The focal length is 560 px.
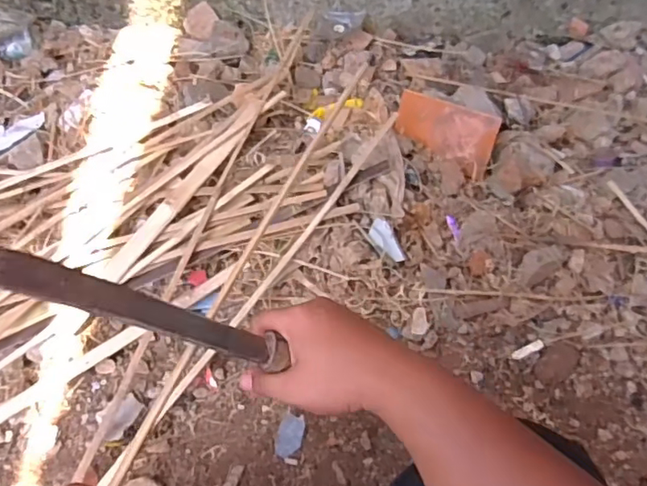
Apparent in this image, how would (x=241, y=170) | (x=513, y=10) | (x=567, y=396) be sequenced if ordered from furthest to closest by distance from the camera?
(x=513, y=10) > (x=241, y=170) > (x=567, y=396)

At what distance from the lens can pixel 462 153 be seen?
3.569ft

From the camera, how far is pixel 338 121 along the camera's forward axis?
45.50 inches

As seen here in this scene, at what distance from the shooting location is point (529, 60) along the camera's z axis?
1302mm

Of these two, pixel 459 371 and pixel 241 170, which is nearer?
pixel 459 371

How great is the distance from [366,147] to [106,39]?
754mm

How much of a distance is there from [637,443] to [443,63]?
0.874 meters

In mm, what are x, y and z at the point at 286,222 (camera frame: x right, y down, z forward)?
(-65, -37, 994)

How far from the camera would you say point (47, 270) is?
0.364m

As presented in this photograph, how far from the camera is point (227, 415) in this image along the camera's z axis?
35.24 inches

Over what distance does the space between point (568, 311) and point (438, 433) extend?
673 mm

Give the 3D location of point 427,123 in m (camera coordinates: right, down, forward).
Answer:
(0.206, -0.236, 1.101)

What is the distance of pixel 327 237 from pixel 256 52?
57.4 cm

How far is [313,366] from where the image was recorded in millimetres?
412

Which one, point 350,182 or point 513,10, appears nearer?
point 350,182

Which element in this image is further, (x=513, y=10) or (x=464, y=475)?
(x=513, y=10)

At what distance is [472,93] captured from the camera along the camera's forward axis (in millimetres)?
1088

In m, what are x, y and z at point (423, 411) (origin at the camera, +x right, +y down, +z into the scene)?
(0.068, 0.115, 0.381)

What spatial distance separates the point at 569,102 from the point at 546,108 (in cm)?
5.3

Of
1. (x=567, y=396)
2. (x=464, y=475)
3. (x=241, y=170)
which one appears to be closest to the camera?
(x=464, y=475)

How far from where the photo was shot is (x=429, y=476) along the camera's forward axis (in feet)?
1.244

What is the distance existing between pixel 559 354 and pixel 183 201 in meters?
0.692

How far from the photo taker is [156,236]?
0.987 metres
